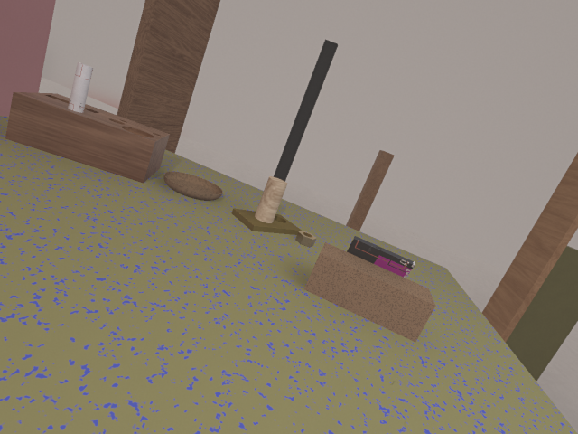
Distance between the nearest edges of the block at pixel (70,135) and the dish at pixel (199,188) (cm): 1.9 cm
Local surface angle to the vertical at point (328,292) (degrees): 0 deg
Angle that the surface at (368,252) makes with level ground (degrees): 60 deg
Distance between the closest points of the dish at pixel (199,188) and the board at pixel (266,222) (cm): 3.6 cm
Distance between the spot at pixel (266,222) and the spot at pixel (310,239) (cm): 6.8 cm
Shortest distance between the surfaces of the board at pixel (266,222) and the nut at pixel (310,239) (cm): 1.2 cm
